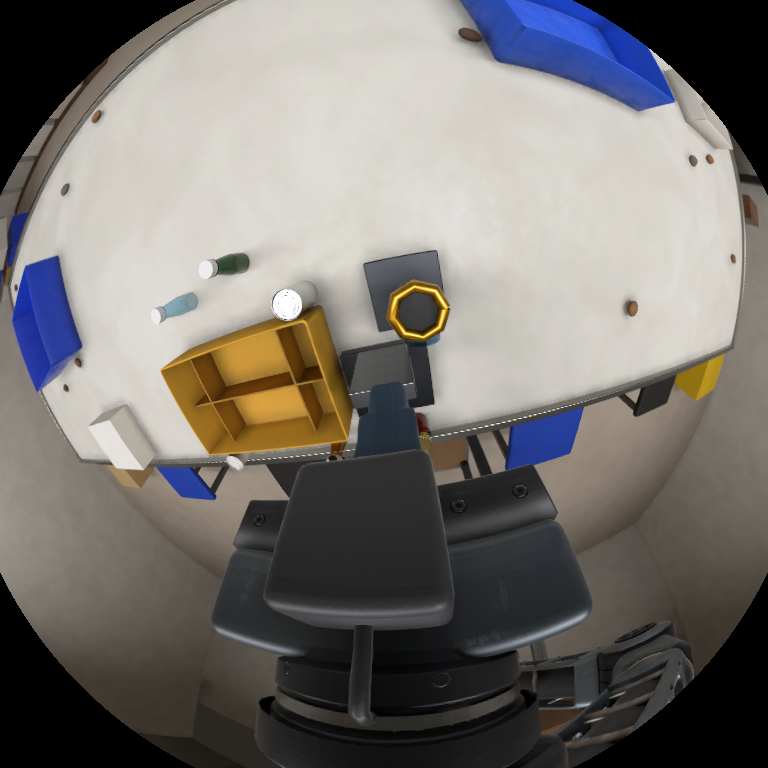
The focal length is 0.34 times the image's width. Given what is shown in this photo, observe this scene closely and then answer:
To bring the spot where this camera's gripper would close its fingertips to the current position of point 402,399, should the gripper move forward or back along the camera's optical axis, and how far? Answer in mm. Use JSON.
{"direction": "back", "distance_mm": 25}

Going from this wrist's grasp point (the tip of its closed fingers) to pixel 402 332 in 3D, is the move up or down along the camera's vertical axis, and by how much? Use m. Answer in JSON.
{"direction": "up", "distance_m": 0.076}

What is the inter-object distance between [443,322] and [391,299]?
0.233 feet

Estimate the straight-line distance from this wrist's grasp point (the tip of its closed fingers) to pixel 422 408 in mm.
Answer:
474

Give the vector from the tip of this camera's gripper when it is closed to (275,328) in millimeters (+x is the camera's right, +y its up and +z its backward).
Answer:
(-185, 104, -240)

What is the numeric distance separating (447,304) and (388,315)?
7.5 cm

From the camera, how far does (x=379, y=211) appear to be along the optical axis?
1.337ft

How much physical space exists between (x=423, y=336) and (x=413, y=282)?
7.0 centimetres

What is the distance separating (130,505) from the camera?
2700 mm

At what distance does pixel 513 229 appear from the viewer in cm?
41.2

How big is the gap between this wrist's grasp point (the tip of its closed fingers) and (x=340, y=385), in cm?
38.5

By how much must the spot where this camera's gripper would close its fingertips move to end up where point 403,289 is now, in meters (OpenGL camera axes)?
(0.019, 0.124, -0.136)

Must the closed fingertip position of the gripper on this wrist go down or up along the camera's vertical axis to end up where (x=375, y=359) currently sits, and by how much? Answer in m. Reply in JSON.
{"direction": "up", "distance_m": 0.056}

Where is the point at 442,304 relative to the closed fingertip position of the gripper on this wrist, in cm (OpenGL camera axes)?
(6.8, 10.9, -14.3)

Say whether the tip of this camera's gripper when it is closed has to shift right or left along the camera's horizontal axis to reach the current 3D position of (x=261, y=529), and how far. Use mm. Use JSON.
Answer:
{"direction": "left", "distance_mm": 42}

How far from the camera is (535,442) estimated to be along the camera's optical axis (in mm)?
1130

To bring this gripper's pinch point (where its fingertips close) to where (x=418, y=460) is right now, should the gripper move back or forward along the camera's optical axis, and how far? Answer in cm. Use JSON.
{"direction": "back", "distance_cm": 10.6}

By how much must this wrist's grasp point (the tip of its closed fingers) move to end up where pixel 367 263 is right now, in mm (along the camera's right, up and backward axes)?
(-34, 231, -278)

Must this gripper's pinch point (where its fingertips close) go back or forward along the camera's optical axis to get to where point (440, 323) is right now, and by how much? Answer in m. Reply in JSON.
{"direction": "forward", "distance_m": 0.155}

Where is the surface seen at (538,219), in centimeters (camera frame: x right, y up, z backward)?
(32.3, 34.4, -39.5)
